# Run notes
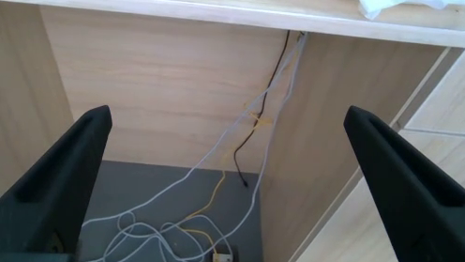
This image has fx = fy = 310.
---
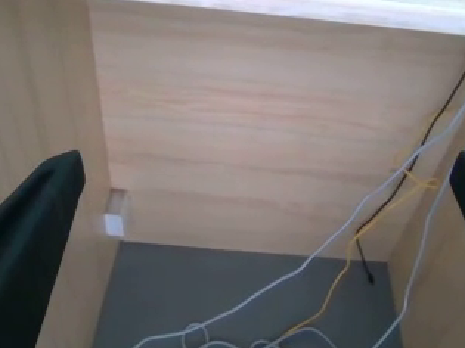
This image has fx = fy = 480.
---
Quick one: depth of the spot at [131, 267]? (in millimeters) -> 1304mm.
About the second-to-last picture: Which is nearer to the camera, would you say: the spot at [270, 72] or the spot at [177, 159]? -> The spot at [270, 72].
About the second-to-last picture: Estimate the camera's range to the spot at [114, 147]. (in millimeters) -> 1266mm.
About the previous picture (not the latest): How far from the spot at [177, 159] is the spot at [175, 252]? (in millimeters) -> 373mm.
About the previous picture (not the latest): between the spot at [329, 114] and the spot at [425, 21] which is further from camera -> The spot at [329, 114].
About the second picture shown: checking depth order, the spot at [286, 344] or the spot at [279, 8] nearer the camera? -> The spot at [279, 8].
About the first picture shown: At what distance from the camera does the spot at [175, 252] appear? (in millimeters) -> 1125mm.
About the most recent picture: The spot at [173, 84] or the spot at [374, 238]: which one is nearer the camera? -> The spot at [173, 84].
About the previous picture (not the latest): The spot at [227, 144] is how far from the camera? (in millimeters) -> 1240mm.
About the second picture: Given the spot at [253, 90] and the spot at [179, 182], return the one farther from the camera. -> The spot at [179, 182].
